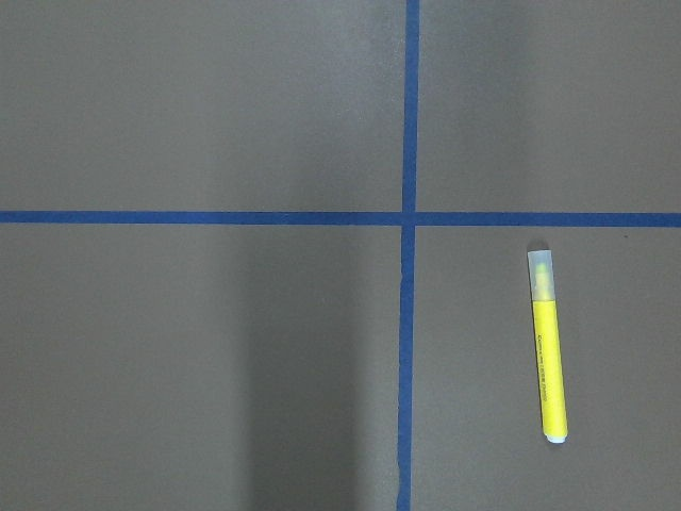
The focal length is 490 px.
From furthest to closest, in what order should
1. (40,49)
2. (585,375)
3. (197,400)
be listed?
(40,49), (197,400), (585,375)

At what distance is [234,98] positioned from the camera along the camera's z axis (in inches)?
15.28

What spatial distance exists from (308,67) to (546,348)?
0.273 meters

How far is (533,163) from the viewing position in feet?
1.176

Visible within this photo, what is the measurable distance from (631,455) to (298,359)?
9.74 inches

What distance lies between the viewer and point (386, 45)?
1.227 ft

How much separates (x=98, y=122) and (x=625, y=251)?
1.373ft

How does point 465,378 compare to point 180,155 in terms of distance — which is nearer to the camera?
point 465,378

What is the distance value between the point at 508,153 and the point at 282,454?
0.282m

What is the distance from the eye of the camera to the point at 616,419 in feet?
1.138

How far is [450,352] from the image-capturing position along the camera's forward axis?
362 mm

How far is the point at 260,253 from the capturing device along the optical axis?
38.2cm

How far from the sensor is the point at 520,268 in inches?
14.08

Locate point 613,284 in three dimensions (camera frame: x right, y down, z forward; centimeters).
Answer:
(19.4, 2.2, 35.0)

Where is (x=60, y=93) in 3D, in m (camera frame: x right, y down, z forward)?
(-0.234, -0.134, 0.407)

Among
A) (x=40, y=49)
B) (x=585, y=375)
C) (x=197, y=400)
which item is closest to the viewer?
(x=585, y=375)

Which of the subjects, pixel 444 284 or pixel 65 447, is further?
pixel 65 447

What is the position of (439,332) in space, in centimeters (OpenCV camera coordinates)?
(7.3, 5.8, 36.3)

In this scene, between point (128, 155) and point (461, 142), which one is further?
point (128, 155)

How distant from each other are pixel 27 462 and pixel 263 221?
10.99 inches

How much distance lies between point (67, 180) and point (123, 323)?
0.127m

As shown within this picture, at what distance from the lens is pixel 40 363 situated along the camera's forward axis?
0.402 meters

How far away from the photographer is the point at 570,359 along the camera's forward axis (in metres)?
0.352
